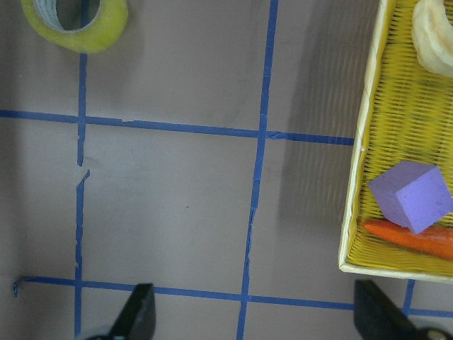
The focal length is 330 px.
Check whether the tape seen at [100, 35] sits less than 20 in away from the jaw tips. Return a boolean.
true

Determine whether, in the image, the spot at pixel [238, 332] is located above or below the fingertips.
below

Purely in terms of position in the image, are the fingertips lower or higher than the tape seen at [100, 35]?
lower

